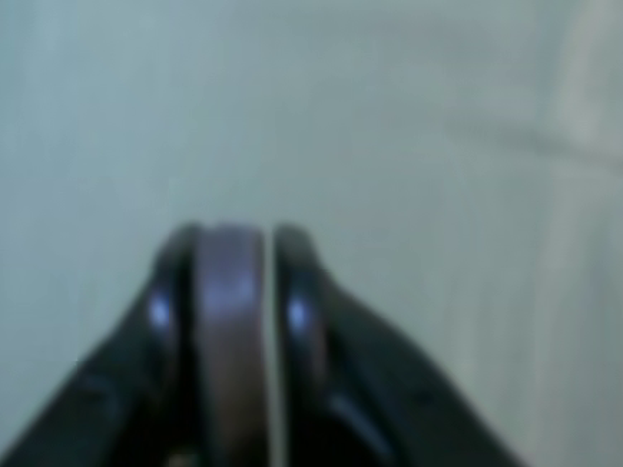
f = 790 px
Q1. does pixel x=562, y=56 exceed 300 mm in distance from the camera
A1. no

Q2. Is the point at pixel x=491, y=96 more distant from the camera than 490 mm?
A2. no

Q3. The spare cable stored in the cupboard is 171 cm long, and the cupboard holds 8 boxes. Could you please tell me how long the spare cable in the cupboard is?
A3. The spare cable is 171 cm long.

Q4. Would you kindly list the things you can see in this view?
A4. Dark gripper, brownish strip, thin pale line, pale grey-green surface

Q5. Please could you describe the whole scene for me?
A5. The photo is very blurry, with a dark gripper shape rising from the bottom and a brownish strip and a thin pale line running up its middle. Behind it is a plain, pale grey-green surface. Towards the right there are faint lighter vertical streaks and a short darker streak.

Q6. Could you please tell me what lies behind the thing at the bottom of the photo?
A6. A pale grey-green surface

